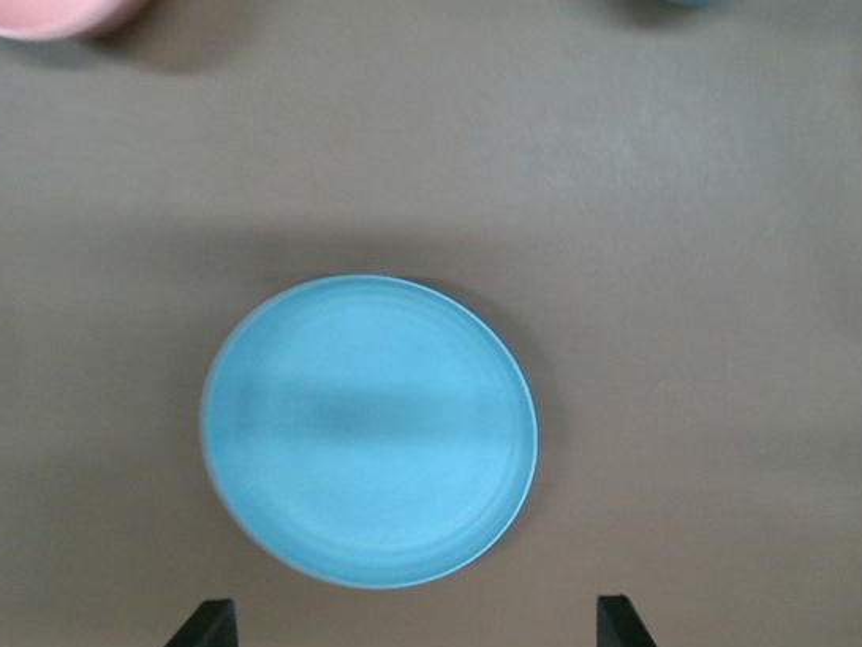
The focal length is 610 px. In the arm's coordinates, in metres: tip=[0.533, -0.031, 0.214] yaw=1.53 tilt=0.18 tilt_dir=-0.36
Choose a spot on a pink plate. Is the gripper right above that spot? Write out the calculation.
Pink plate: at (38, 27)
Going straight down, the gripper lands at: (458, 378)
Offset right in the picture ≈ -0.204 m
Offset up in the picture ≈ 0.187 m
Picture right, in the arm's axes = (cos(yaw), sin(yaw)) = (cos(1.53), sin(1.53)) = (0.041, 0.999)
Picture up, in the arm's axes = (-sin(yaw), cos(yaw)) = (-0.999, 0.041)
Move = offset right × picture right + offset up × picture up = -0.204 × (0.041, 0.999) + 0.187 × (-0.999, 0.041) = (-0.195, -0.196) m
Target = tip + move = (0.533, -0.031) + (-0.195, -0.196) = (0.338, -0.227) m
Length of the move = √((-0.195)² + (-0.196)²) = 0.276 m
Lined up (within 0.02 m)? 0.276 ≥ 0.02, so no
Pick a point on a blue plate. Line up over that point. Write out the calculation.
Blue plate: at (369, 418)
Going straight down, the gripper lands at: (458, 378)
Offset right in the picture ≈ -0.056 m
Offset up in the picture ≈ -0.026 m
Picture right, in the arm's axes = (cos(yaw), sin(yaw)) = (cos(1.53), sin(1.53)) = (0.041, 0.999)
Picture up, in the arm's axes = (-sin(yaw), cos(yaw)) = (-0.999, 0.041)
Move = offset right × picture right + offset up × picture up = -0.056 × (0.041, 0.999) + (-0.026) × (-0.999, 0.041) = (0.024, -0.057) m
Target = tip + move = (0.533, -0.031) + (0.024, -0.057) = (0.557, -0.088) m
Length of the move = √(0.024² + (-0.057)²) = 0.062 m
Lined up to begin with (within 0.02 m)? 0.062 ≥ 0.02, so no
